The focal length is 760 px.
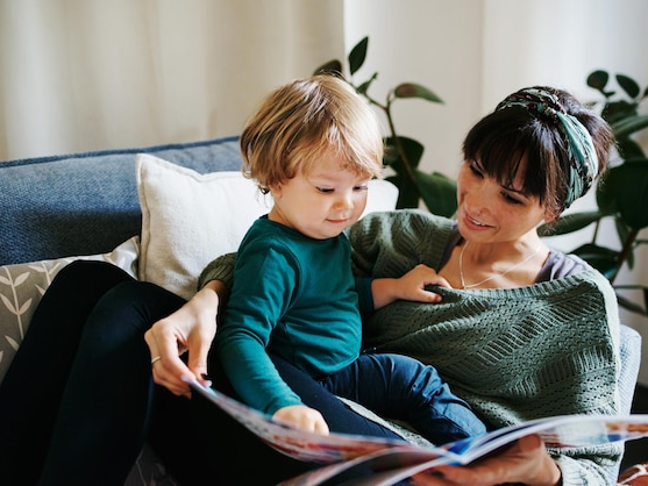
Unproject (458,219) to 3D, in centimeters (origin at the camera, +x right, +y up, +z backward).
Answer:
(22, 4, -125)

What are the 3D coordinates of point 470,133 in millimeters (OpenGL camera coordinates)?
(237, 178, -1217)

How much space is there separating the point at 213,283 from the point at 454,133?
1.28 m

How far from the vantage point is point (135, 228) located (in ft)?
4.76

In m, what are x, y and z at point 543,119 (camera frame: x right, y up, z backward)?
(0.34, 0.19, -1.15)

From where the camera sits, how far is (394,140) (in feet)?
6.64

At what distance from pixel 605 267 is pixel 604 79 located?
0.46m

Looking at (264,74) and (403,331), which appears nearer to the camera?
(403,331)

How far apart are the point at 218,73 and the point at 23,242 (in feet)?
3.10

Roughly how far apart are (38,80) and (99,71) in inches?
6.0

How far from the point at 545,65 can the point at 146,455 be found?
57.3 inches

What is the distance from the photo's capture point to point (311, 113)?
1.09 metres

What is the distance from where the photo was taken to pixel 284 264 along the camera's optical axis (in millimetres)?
1096

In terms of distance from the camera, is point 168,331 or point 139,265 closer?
point 168,331

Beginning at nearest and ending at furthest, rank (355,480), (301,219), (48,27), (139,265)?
(355,480), (301,219), (139,265), (48,27)

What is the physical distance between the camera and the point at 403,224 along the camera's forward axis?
1.42 meters

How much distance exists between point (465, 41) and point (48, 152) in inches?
46.9

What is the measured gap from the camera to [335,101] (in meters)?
1.12

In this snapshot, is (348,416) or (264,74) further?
(264,74)

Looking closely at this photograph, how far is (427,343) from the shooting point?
49.2 inches

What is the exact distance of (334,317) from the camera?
1177 mm

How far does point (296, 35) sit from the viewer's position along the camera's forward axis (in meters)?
2.14

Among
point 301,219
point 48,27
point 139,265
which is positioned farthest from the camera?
point 48,27
